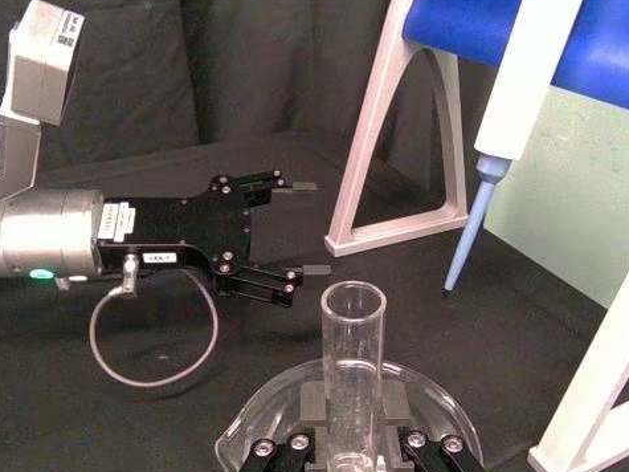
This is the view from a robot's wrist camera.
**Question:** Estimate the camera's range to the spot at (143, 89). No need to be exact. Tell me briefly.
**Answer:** 0.69 m.

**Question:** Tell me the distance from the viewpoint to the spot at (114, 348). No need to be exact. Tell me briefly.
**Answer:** Roughly 0.40 m from the viewpoint.

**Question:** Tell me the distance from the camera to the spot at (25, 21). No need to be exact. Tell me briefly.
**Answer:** It's about 0.23 m away.

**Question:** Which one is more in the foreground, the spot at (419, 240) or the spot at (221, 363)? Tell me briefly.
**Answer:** The spot at (221, 363) is closest.

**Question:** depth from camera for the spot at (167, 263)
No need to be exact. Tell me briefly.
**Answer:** I'd say 0.34 m.

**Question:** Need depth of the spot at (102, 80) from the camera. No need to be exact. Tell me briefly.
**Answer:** 0.67 m or so.

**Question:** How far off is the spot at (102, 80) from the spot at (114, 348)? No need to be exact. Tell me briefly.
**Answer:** I'd say 0.41 m.

